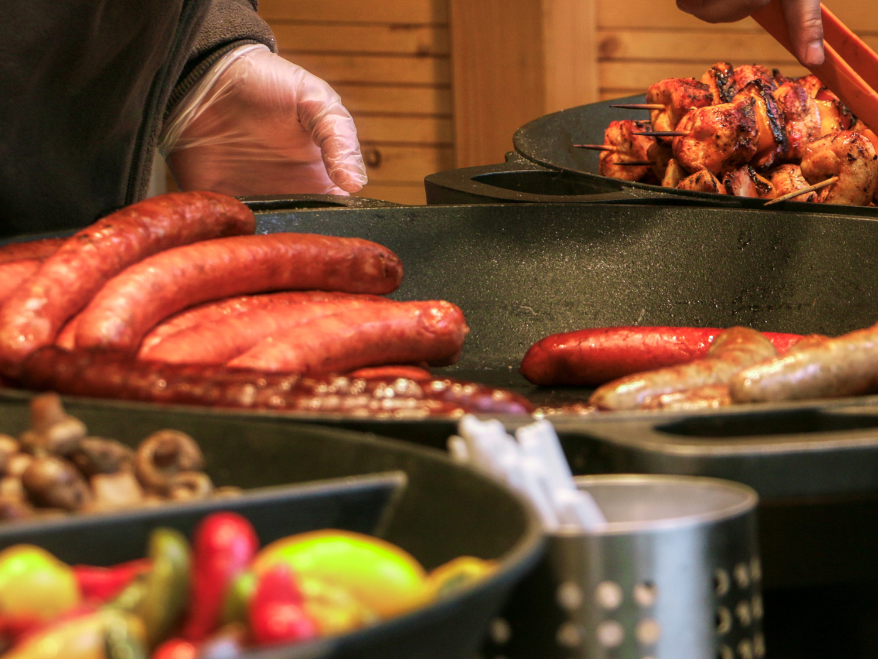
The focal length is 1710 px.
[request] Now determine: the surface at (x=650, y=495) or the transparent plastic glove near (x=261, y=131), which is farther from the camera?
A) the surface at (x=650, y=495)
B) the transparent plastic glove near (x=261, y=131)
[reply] B
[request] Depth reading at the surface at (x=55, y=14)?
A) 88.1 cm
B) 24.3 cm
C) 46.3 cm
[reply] A
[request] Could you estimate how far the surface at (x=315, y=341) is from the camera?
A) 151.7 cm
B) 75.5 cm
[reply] B
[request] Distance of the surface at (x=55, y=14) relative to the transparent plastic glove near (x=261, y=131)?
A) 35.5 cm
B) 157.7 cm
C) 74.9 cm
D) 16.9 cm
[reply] A
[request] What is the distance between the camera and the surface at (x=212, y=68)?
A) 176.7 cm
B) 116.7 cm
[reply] B
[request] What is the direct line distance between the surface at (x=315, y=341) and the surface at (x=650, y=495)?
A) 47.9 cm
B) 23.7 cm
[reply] B
